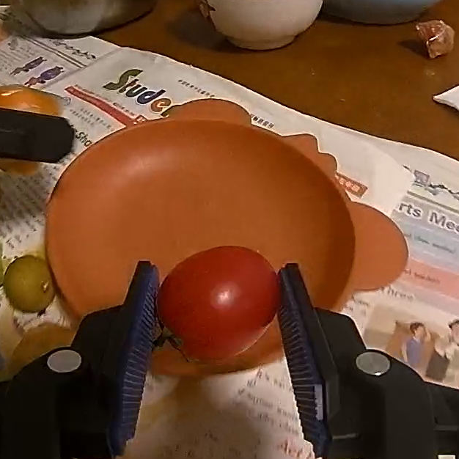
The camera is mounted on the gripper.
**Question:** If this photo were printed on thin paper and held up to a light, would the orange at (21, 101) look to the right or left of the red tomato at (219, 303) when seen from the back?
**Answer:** right

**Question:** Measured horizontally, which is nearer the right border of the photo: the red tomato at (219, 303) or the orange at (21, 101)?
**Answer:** the red tomato

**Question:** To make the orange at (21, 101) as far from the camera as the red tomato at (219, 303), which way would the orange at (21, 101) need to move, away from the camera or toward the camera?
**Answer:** toward the camera

